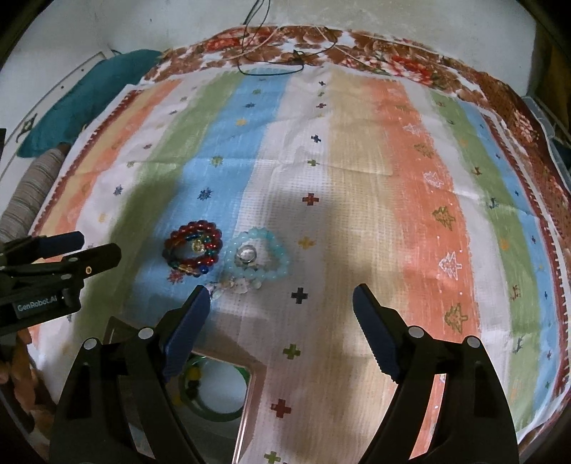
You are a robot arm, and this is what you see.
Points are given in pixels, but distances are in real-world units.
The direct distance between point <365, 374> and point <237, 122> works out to forty-two centimetres.
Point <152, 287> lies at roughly twenty-two centimetres from the camera.
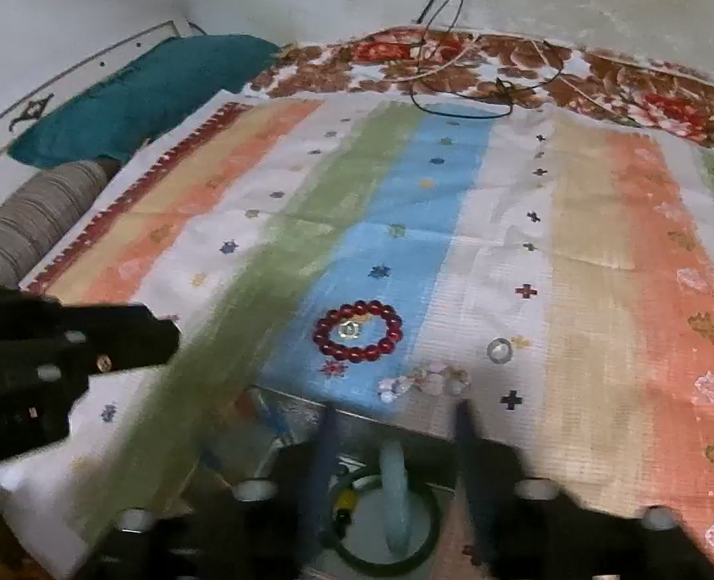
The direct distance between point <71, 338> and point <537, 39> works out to one hundred three centimetres.
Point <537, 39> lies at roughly seventy-six centimetres from the camera.
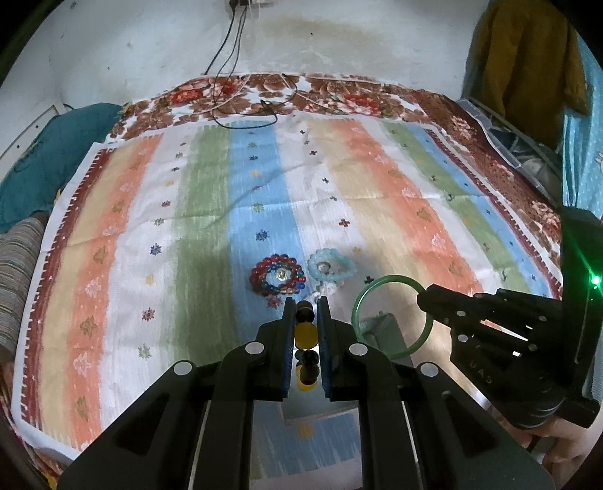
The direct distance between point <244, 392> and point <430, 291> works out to seventeen centimetres.
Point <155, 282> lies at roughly thirty centimetres from the camera.
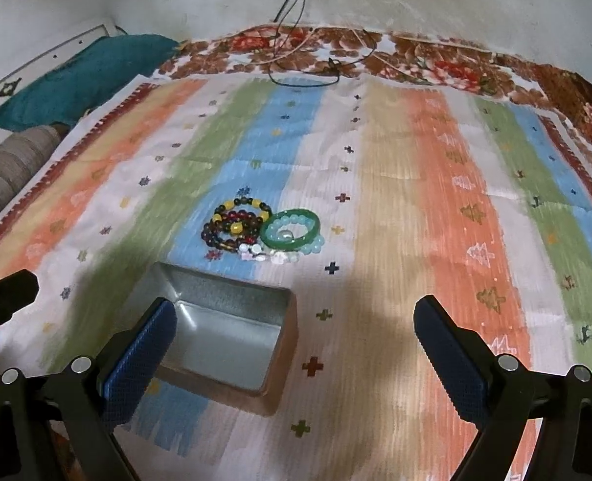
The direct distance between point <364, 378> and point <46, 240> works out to fifty centimetres.
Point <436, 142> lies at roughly forty-nine centimetres from the camera.
